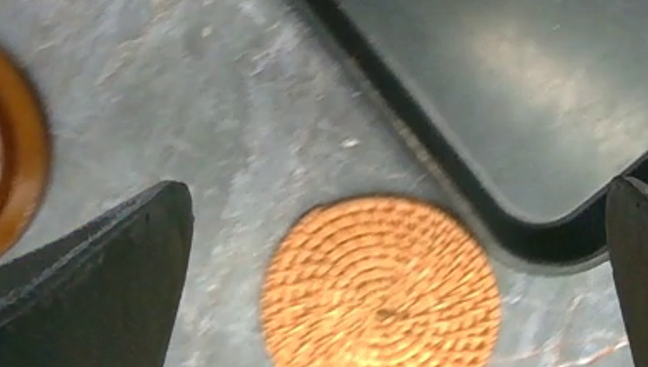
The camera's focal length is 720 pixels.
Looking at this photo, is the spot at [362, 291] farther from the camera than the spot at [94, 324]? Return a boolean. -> true
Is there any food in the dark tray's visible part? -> No, it looks empty.
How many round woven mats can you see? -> There is one round woven mat.
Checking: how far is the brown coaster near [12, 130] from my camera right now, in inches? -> 11.8
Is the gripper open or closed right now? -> It's open.
